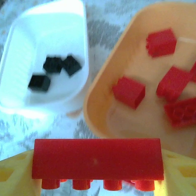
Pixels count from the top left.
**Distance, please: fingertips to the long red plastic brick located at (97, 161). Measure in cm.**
2.2 cm

